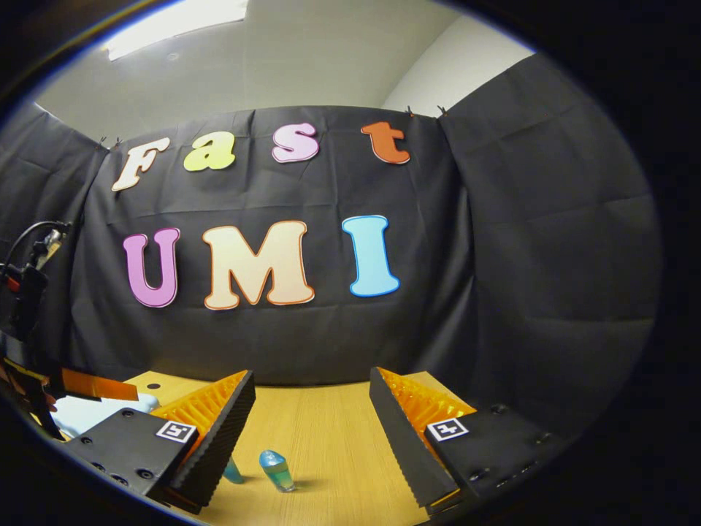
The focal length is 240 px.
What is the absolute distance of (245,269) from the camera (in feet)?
2.32

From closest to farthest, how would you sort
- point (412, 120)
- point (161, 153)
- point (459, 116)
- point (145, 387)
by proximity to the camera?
1. point (145, 387)
2. point (161, 153)
3. point (459, 116)
4. point (412, 120)

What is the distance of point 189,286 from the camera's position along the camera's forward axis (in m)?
0.65

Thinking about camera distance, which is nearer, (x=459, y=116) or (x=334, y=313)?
(x=334, y=313)

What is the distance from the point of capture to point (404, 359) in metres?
0.78

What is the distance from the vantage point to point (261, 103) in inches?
78.52

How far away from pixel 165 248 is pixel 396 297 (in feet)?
2.78

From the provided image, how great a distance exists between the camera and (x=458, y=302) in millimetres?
870

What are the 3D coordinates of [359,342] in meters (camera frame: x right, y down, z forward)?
(0.037, 0.302, 0.740)

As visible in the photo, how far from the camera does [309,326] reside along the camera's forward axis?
71.5cm

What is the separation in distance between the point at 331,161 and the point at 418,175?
1.268 ft

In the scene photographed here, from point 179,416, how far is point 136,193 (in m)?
1.11

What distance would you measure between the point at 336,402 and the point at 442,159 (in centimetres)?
122.6

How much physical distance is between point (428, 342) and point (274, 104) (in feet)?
9.87

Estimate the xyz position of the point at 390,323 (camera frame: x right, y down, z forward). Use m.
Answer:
(0.141, 0.232, 0.771)

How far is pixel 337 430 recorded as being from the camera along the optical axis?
453 mm

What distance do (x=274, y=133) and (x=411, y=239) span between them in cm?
82.5

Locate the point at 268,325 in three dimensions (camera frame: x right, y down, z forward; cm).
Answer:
(-25.9, 22.8, 68.8)

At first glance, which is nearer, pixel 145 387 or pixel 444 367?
pixel 145 387

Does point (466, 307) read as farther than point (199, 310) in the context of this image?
Yes

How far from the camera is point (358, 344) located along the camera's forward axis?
73.9 centimetres

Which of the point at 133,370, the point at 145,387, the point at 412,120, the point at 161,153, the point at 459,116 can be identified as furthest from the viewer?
the point at 412,120

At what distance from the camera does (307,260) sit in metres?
0.77
